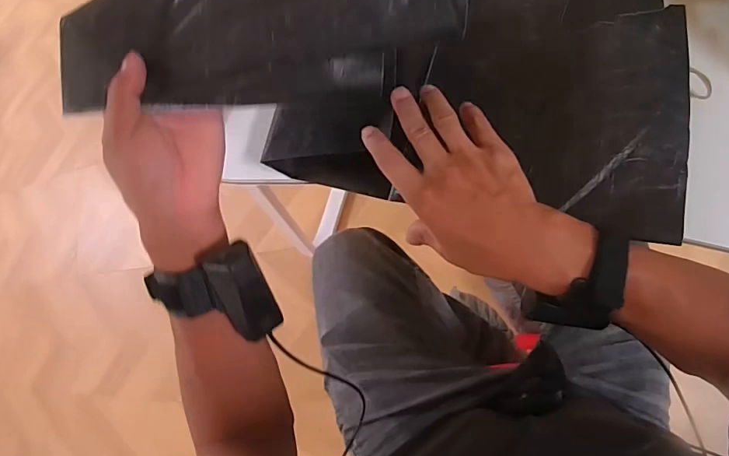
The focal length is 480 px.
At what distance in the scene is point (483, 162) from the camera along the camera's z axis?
0.335 meters

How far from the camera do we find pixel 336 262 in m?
0.615

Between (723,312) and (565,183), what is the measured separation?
0.562 feet

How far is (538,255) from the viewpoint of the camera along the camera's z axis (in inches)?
12.03

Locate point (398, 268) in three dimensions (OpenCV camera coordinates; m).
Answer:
(0.045, 0.053, 0.626)

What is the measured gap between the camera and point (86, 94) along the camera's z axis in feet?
0.882

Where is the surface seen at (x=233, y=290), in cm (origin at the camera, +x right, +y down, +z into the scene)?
(-8.1, 4.0, 29.0)

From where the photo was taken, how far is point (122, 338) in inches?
52.93

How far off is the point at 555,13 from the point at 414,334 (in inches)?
15.16

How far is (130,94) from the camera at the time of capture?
0.262 metres

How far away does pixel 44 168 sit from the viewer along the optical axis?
1.650m

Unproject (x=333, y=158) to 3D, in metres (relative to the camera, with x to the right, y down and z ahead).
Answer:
(-0.028, -0.063, 0.436)

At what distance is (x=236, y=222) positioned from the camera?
1.178 metres

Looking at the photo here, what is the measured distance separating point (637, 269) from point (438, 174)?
0.157 meters

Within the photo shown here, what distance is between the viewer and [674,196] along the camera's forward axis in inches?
13.34
